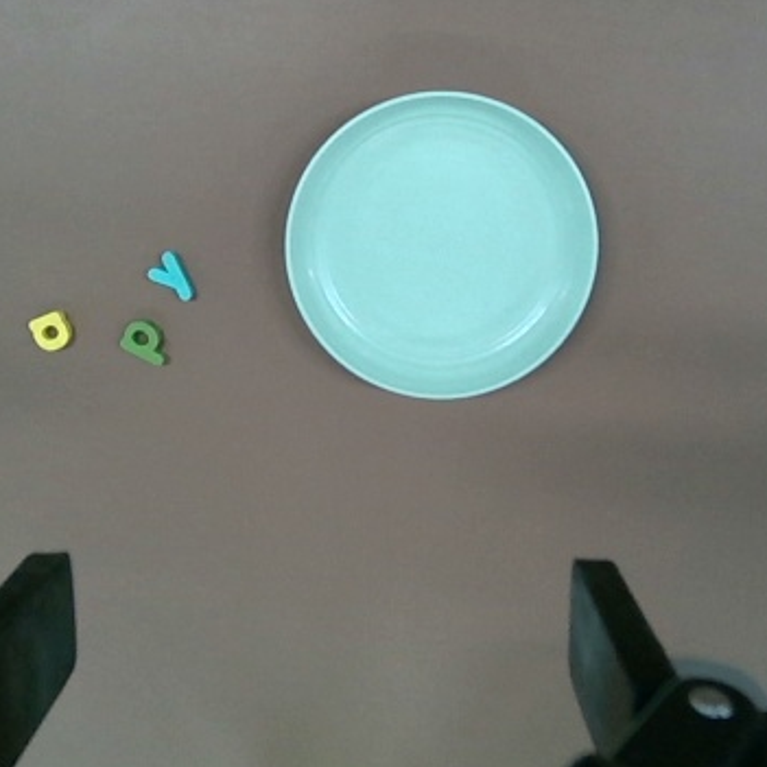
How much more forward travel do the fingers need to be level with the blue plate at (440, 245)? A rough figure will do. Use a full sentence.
In the gripper's forward direction, the gap from the tips to the blue plate at (440, 245) measures 0.40 metres.
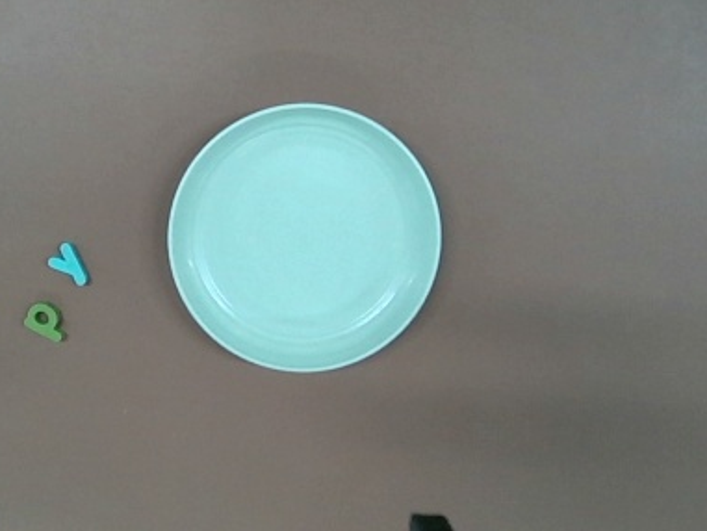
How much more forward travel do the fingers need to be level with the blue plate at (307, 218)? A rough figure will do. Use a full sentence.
In the gripper's forward direction, the gap from the tips to the blue plate at (307, 218) measures 0.39 metres.
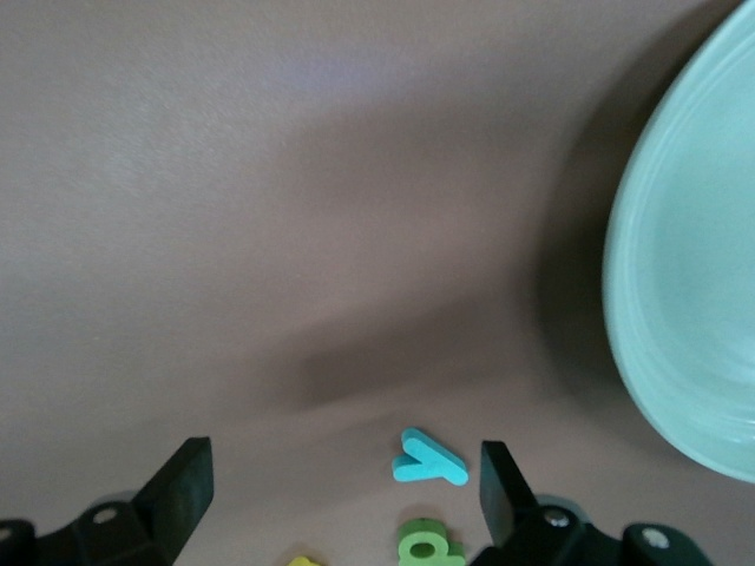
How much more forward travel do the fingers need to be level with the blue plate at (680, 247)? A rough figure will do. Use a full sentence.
In the gripper's forward direction, the gap from the tips to the blue plate at (680, 247) measures 0.01 metres.
